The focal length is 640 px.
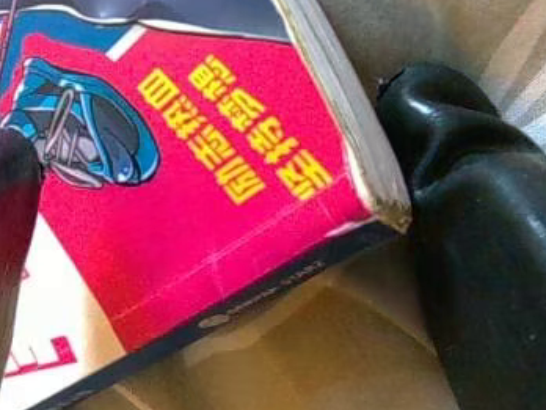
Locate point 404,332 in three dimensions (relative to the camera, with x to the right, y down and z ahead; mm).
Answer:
(19, 19, 97)

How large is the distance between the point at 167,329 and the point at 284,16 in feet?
0.157

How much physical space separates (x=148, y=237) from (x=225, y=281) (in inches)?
0.63

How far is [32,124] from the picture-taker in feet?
0.364

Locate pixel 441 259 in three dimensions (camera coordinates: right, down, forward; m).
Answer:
(0.021, 0.007, 0.080)

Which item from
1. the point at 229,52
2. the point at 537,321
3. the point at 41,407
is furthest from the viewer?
the point at 41,407

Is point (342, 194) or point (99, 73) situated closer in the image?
point (342, 194)

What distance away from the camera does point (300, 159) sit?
7.9cm

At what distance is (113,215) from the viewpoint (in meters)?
0.099

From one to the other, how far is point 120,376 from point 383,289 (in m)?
0.046

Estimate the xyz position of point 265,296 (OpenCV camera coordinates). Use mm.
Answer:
(-1, 13, 88)

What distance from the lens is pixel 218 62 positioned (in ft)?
0.286

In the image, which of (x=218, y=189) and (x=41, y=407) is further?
(x=41, y=407)

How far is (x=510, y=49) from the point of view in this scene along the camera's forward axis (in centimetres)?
9.2

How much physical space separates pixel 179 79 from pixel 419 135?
3.5 cm

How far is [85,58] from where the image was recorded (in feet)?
0.341

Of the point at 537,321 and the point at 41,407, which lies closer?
the point at 537,321

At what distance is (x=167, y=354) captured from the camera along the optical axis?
0.327 feet

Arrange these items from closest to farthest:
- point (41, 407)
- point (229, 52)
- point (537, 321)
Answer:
point (537, 321), point (229, 52), point (41, 407)

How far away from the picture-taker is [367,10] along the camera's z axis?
10.0cm

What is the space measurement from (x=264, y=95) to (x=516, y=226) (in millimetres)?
35

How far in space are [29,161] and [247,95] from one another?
3.2cm

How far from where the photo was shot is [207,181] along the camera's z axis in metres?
0.088
